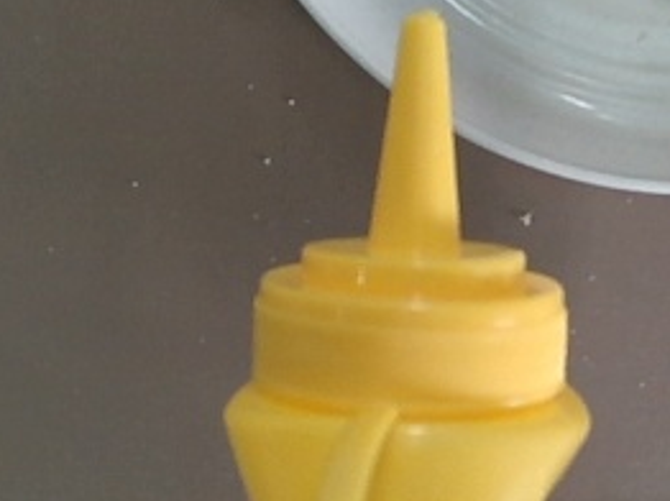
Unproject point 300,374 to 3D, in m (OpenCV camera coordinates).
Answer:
(-0.004, 0.016, 0.130)

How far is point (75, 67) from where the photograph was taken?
0.262m

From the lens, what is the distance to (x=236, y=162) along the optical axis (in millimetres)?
263

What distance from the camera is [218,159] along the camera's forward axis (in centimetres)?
26.4

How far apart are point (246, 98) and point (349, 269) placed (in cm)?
13.0

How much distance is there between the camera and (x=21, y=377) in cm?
31.6

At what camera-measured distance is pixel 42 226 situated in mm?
288

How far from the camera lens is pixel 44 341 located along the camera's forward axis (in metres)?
0.307

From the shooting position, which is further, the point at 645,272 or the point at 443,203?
the point at 645,272

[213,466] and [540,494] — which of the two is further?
[213,466]

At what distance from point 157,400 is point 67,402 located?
0.099ft

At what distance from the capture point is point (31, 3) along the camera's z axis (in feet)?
0.844

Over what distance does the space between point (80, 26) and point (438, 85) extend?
138 mm

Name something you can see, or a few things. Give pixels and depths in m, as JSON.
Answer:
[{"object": "yellow squeeze bottle", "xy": [387, 458], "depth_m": 0.124}]

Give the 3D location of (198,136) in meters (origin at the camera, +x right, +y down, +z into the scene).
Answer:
(-0.034, -0.029, 0.262)

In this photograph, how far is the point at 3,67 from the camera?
26.8 cm

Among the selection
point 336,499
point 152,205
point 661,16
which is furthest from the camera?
point 152,205
